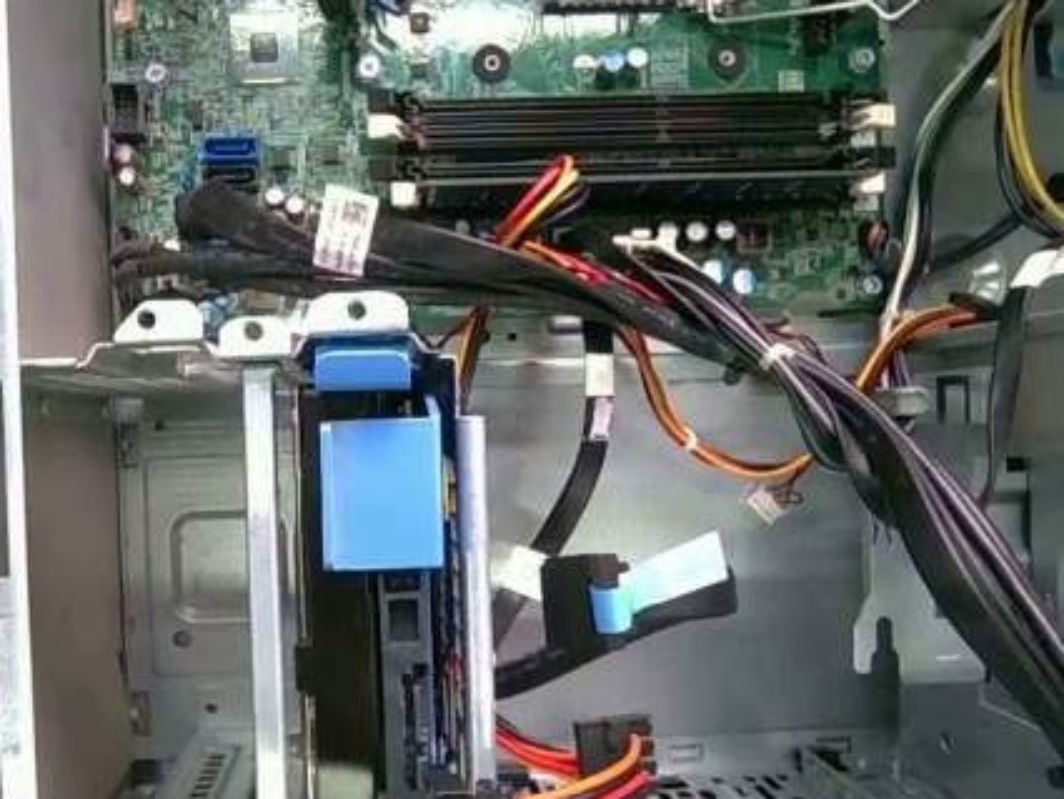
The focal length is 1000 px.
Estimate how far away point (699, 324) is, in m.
0.259
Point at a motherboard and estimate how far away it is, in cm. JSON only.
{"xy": [404, 18], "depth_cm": 31.0}
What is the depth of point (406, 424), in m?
0.173
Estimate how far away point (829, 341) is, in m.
0.321
